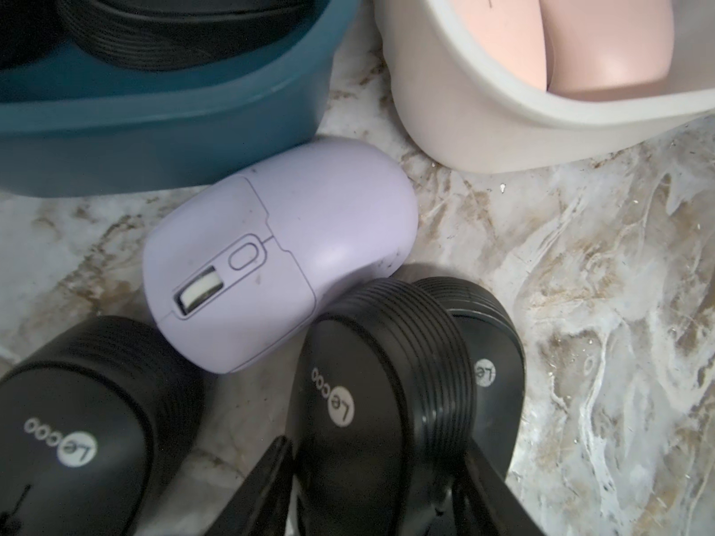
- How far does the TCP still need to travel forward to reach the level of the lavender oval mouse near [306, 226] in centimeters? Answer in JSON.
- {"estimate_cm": 3.1}
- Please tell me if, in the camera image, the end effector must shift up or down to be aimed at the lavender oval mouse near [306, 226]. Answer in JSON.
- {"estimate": "up"}
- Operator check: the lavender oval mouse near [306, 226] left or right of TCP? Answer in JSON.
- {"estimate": "left"}
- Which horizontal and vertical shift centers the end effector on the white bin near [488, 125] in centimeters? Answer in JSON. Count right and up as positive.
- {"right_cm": 3.9, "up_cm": 8.6}
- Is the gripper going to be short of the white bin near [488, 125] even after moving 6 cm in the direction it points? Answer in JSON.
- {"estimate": false}
